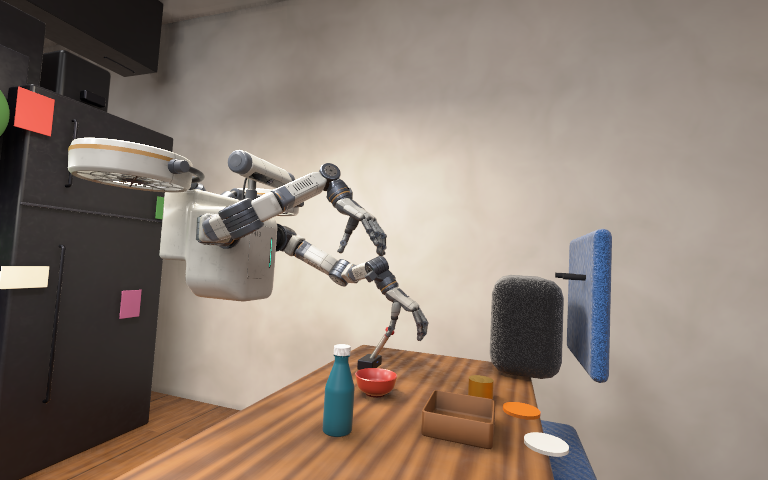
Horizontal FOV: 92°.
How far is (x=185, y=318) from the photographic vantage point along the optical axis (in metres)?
2.840

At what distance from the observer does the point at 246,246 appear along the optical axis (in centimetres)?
117.7

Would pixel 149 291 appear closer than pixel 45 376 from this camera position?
No

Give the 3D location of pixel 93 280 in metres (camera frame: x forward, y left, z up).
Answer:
(2.003, 1.570, -0.219)

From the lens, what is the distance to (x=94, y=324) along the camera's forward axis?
201.6cm

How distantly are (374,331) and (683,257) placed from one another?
1722 millimetres

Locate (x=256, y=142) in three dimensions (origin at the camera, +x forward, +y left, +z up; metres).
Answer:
(2.746, 0.945, 0.723)

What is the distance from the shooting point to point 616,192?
1.990 m

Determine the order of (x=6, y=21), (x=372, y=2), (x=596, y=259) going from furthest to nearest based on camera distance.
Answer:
(x=372, y=2), (x=6, y=21), (x=596, y=259)

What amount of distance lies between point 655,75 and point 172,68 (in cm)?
341.5

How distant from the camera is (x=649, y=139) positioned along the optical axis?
195.9 centimetres

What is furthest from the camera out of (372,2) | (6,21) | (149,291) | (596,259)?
(372,2)

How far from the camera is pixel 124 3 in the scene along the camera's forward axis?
2.572 meters

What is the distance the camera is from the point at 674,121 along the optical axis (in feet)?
6.330

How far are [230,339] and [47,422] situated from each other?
104.1 cm

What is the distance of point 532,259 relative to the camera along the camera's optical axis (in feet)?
6.883

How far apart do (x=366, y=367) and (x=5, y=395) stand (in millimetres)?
1767

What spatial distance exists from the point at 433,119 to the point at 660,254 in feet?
4.771

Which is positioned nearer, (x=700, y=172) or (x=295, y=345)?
(x=700, y=172)

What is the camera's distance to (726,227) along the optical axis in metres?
1.830

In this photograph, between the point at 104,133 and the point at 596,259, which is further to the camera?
the point at 104,133

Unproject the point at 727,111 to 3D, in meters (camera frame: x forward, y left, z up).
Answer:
(1.861, -1.726, 0.646)

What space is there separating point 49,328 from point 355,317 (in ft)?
5.156
